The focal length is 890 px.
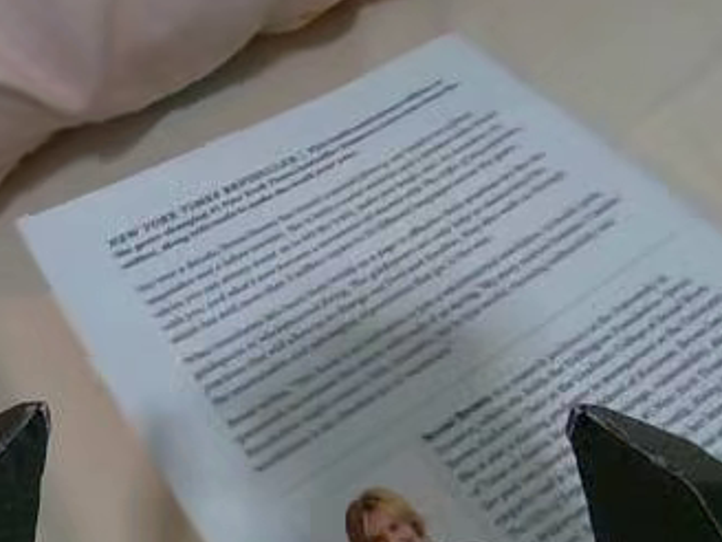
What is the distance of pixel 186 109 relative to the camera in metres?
0.279

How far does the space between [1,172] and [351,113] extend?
0.105 metres

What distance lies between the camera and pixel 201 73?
26.3cm

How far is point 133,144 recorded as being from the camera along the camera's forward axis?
0.269 m

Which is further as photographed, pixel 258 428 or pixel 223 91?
pixel 223 91

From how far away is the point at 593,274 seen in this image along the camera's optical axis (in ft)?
0.764

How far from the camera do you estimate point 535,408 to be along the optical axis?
8.15 inches

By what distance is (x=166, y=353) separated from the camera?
21.8 cm

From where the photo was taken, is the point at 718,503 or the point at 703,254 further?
the point at 703,254

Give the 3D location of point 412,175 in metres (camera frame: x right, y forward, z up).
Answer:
(0.014, 0.256, 0.027)

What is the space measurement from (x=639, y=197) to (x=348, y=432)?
0.347 ft

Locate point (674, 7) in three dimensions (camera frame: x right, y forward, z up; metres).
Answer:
(0.098, 0.302, 0.083)

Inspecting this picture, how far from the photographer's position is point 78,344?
22.3cm

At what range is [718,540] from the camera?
3.21 inches

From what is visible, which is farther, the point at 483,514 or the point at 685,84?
the point at 685,84

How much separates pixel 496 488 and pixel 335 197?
3.73 inches

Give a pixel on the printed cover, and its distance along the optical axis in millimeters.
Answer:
[461, 344], 218 millimeters

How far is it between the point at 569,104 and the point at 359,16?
77 mm
